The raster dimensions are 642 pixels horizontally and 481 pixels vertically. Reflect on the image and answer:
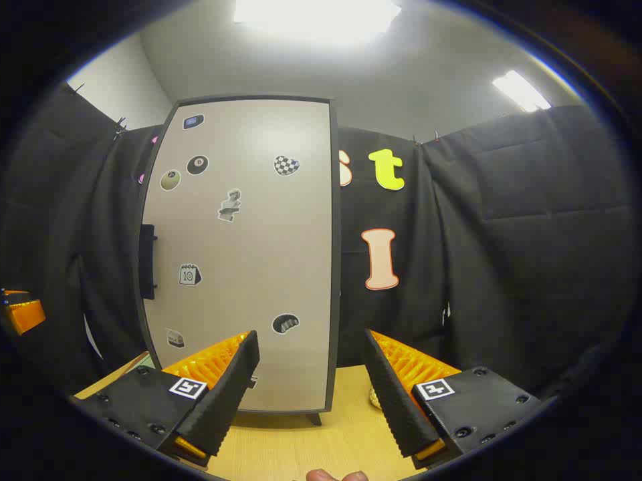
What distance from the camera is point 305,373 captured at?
1.083 feet

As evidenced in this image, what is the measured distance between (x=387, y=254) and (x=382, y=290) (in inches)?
7.67

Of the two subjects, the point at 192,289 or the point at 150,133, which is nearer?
the point at 192,289

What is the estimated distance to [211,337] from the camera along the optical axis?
0.31 m

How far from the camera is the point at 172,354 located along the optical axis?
287mm

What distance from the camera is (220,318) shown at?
0.31 m

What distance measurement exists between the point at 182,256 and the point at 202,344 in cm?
18.6

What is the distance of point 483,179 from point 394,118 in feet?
2.19

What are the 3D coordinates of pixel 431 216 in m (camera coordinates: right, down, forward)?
(0.481, -0.122, 0.835)

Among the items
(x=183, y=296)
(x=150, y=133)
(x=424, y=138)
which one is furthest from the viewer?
(x=424, y=138)

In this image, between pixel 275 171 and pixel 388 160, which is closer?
pixel 275 171

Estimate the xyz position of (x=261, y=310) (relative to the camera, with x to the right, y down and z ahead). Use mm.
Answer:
(-97, 131, 327)

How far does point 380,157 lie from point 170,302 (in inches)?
42.58

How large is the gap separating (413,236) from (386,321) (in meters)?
0.45

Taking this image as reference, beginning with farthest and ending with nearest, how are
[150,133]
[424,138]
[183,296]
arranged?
[424,138], [150,133], [183,296]

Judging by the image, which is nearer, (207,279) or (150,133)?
(207,279)

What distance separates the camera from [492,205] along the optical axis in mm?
603

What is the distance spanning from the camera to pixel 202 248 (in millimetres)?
317

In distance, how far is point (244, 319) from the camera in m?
0.32

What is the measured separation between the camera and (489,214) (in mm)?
609

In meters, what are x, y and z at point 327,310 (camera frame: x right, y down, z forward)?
(0.012, 0.134, 0.343)

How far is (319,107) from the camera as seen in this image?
0.37m

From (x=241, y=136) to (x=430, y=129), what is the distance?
114.6cm
